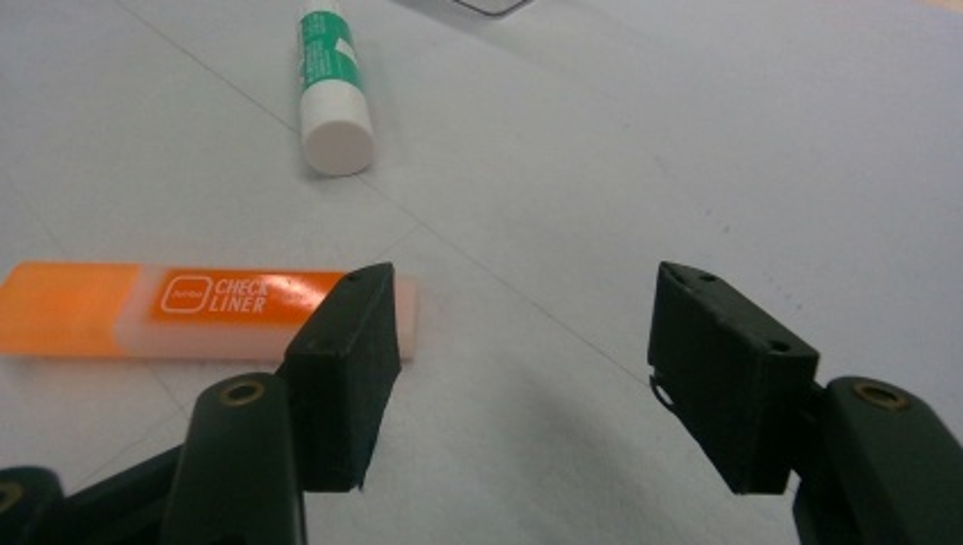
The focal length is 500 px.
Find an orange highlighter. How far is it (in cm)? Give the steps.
Location: (82, 309)
Edges: (170, 357), (172, 268)
Size in the image = sqrt((172 - 170)^2 + (357 - 268)^2) = 89 px
True size: about 2.5 cm
Depth = focal length * true size / size in the image = 500 * 2.5 / 89 = 14.0 cm
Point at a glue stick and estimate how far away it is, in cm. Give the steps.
Location: (335, 121)
Edges: (303, 87), (362, 87)
Size in the image = 362 - 303 = 59 px
True size: about 2.2 cm
Depth = focal length * true size / size in the image = 500 * 2.2 / 59 = 18.6 cm
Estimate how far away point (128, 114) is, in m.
0.21
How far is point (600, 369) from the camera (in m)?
0.14
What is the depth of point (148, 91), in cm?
22.2
